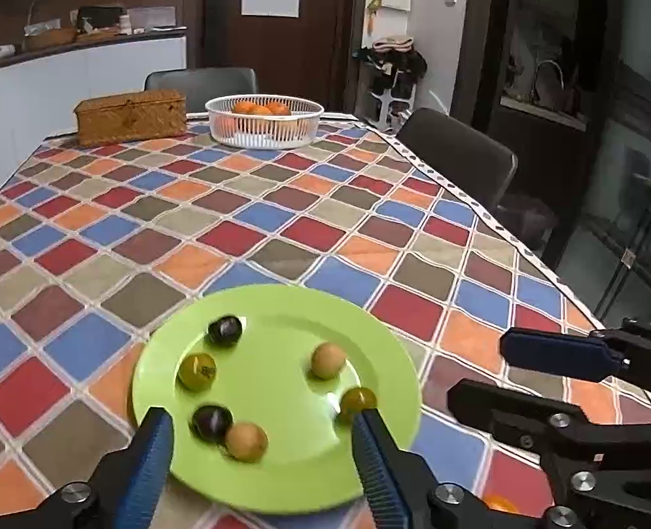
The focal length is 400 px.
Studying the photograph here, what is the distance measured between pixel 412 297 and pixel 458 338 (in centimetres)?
7.1

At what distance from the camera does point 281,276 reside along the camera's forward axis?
42.8 cm

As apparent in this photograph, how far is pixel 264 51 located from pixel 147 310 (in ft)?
7.215

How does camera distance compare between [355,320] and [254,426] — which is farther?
[355,320]

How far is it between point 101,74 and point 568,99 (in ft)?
10.161

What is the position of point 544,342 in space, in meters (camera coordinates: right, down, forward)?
(0.098, 0.031, 0.157)

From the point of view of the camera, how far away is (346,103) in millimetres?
2278

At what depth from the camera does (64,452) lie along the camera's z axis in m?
0.218

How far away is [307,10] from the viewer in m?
2.053

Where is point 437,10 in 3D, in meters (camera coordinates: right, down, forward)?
(0.642, -1.357, 1.785)

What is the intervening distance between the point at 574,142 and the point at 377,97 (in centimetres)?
133.7

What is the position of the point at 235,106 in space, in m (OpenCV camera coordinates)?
(-0.200, -0.380, 0.891)

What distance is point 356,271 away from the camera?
0.457 meters

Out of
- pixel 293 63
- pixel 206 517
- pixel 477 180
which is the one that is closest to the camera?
pixel 206 517

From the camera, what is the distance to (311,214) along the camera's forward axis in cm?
56.7

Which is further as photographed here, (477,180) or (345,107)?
(345,107)

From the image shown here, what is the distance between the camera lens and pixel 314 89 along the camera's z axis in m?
2.345

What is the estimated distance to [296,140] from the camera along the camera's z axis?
2.674 ft

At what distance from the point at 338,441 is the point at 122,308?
24.1 centimetres

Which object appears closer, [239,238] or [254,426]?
[254,426]

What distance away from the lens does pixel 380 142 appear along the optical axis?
0.928 metres

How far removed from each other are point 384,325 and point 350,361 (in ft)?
0.157

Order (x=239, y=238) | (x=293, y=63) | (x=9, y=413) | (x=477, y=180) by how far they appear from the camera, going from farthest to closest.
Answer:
(x=293, y=63)
(x=477, y=180)
(x=239, y=238)
(x=9, y=413)
